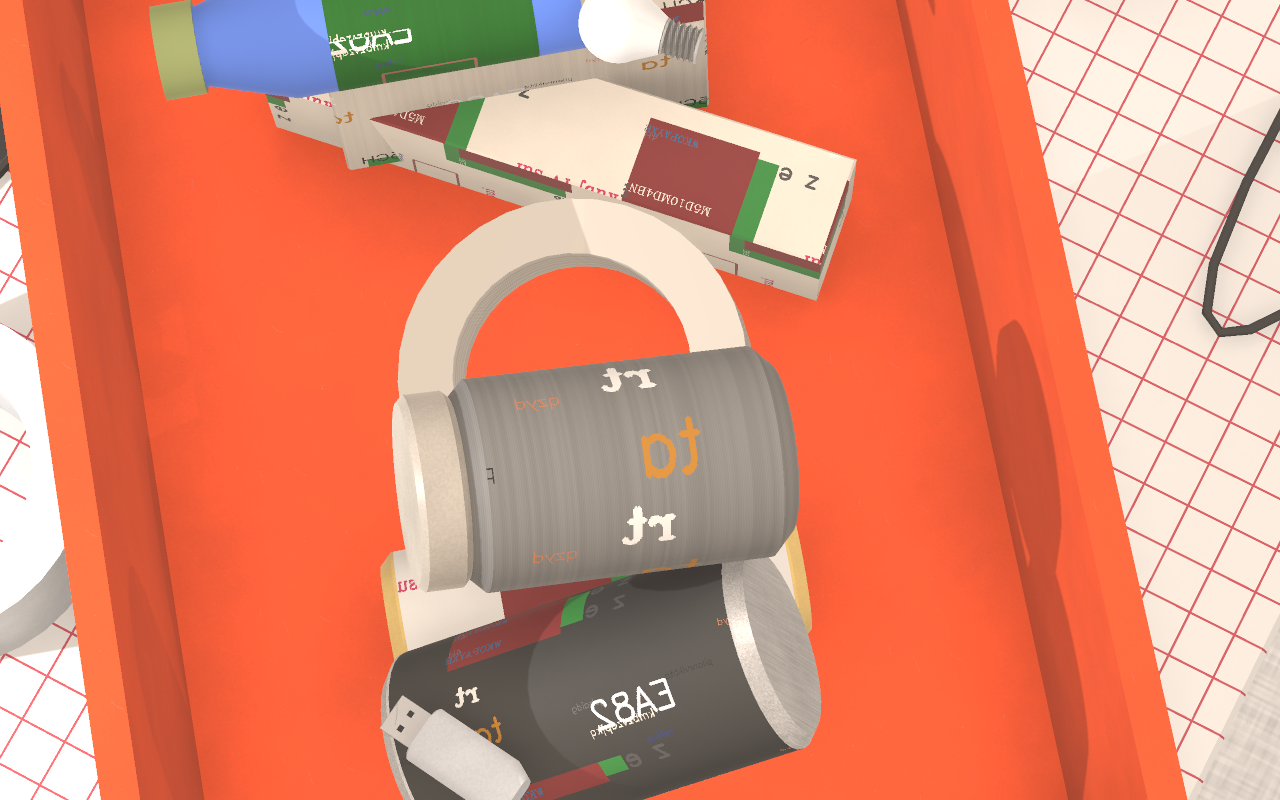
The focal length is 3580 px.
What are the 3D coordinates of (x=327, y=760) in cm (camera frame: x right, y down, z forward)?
(-10.3, 11.9, 117.9)

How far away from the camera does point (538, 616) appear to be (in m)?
1.090

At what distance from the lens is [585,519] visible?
102.4 centimetres

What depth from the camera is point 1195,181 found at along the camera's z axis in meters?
1.230

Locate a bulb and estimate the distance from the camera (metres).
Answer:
(636, 32), 1.105 metres

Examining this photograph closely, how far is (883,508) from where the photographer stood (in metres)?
1.198

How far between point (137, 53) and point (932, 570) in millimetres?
328

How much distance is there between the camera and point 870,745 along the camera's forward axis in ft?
3.864

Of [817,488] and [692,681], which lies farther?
[817,488]

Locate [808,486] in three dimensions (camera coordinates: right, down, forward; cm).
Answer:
(5.6, 2.9, 120.1)

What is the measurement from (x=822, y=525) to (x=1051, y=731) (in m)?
0.102

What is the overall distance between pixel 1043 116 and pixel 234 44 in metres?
0.292

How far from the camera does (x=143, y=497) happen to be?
1.157m

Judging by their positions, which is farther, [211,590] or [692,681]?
[211,590]

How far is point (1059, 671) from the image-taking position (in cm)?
113.8

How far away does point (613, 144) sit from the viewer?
1.187 metres

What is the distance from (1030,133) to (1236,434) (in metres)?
0.195

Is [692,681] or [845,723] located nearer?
[692,681]

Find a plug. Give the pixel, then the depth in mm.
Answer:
(455, 754), 1067 mm
